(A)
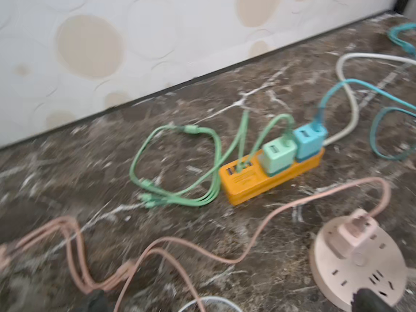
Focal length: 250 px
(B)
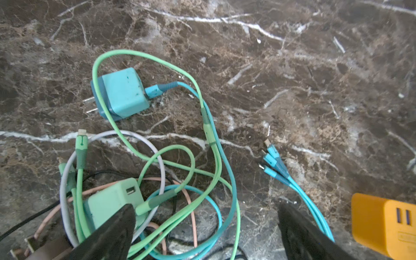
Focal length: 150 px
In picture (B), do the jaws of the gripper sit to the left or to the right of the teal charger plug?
right
